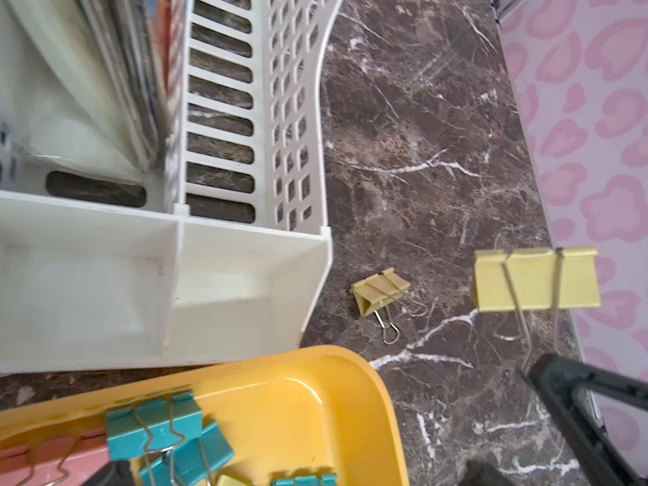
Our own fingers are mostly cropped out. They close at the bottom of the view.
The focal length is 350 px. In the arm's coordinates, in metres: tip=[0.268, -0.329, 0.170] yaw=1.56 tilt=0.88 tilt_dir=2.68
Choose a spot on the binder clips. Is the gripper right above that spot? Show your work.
Binder clips: pixel (187, 458)
Spot straight below the gripper: (191, 434)
Gap right in the picture ≈ 0.000 m
Gap up in the picture ≈ -0.013 m
Picture right, in the arm's axes = (cos(yaw), sin(yaw)) = (cos(1.56), sin(1.56)) = (0.011, 1.000)
Picture up, in the arm's axes = (-sin(yaw), cos(yaw)) = (-1.000, 0.011)
Move = gap right × picture right + gap up × picture up = 0.000 × (0.011, 1.000) + (-0.013) × (-1.000, 0.011) = (0.013, 0.000) m
Target = tip + move = (0.268, -0.329) + (0.013, 0.000) = (0.281, -0.329) m
Length of the move = √(0.013² + 0.000²) = 0.013 m
Lined up (within 0.02 m)? 0.013 < 0.02, so yes
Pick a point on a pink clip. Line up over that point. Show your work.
Pink clip: pixel (47, 468)
Spot straight below the gripper: (191, 434)
Gap right in the picture ≈ -0.069 m
Gap up in the picture ≈ -0.012 m
Picture right, in the arm's axes = (cos(yaw), sin(yaw)) = (cos(1.56), sin(1.56)) = (0.011, 1.000)
Picture up, in the arm's axes = (-sin(yaw), cos(yaw)) = (-1.000, 0.011)
Move = gap right × picture right + gap up × picture up = -0.069 × (0.011, 1.000) + (-0.012) × (-1.000, 0.011) = (0.011, -0.069) m
Target = tip + move = (0.268, -0.329) + (0.011, -0.069) = (0.279, -0.398) m
Length of the move = √(0.011² + (-0.069)²) = 0.070 m
Lined up already (within 0.02 m)? 0.070 ≥ 0.02, so no
